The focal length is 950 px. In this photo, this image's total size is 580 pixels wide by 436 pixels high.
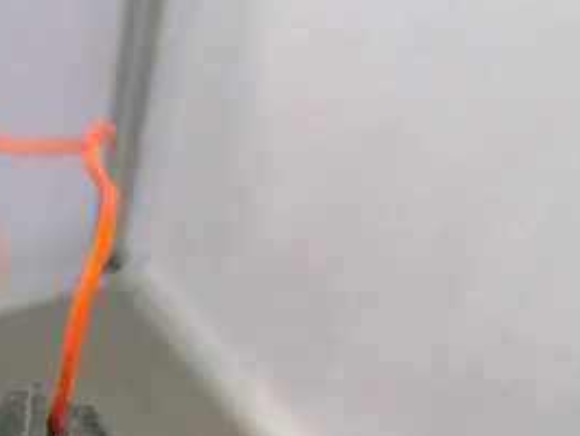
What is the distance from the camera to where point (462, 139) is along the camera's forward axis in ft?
2.16

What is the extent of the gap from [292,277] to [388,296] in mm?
107

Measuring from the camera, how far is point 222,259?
0.88 metres

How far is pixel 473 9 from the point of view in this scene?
25.01 inches

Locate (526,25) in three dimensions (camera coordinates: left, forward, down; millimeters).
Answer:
(-131, 612, -110)

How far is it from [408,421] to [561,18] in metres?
0.30

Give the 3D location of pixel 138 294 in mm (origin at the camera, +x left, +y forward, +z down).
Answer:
(157, 970, 79)

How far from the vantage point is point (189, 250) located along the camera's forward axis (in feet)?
3.03

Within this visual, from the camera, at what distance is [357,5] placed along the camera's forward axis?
0.71 metres

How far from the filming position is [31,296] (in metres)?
0.93

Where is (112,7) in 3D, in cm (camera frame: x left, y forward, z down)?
(16.4, 87.2, -19.2)

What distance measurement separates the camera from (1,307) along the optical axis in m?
0.90

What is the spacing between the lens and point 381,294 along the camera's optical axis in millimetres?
734

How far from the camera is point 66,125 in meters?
0.91
